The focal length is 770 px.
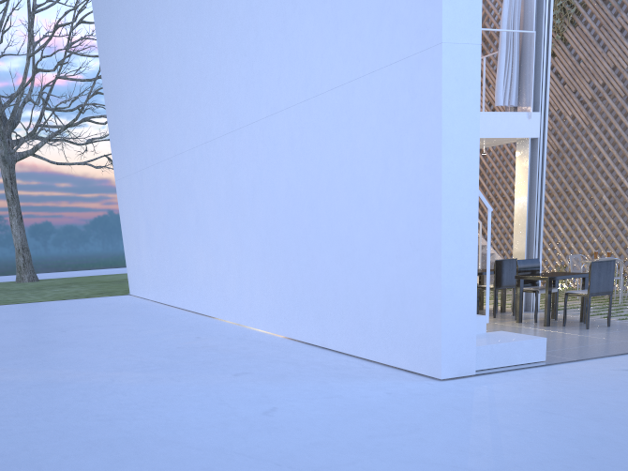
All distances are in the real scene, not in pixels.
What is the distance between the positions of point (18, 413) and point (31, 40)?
13717mm

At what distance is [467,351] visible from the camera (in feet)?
12.0

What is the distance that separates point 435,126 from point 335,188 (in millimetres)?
1051

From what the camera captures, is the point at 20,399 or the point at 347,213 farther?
the point at 347,213

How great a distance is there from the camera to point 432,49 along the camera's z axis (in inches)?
144

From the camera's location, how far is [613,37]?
305 inches

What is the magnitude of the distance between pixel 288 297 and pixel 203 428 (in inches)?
96.6

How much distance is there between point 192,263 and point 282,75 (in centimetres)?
274

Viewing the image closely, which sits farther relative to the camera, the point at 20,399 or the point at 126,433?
the point at 20,399

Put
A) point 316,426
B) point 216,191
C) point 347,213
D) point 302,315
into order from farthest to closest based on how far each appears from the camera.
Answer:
point 216,191
point 302,315
point 347,213
point 316,426

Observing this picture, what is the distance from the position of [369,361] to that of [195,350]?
4.41ft

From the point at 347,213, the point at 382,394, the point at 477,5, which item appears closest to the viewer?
the point at 382,394

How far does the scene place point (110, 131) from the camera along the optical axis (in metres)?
10.5

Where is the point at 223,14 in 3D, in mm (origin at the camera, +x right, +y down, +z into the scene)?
(-618, -1417, 6140)

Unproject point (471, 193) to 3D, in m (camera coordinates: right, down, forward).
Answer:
(0.70, -0.17, 3.67)

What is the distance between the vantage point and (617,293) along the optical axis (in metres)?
7.25

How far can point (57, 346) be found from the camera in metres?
5.64

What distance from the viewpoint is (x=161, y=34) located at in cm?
774

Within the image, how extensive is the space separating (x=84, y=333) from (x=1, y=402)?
9.06 feet

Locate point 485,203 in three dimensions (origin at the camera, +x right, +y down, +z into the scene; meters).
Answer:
(0.89, -0.15, 4.27)

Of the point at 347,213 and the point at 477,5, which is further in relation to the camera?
the point at 347,213

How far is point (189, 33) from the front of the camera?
22.8ft

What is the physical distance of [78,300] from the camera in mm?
10079
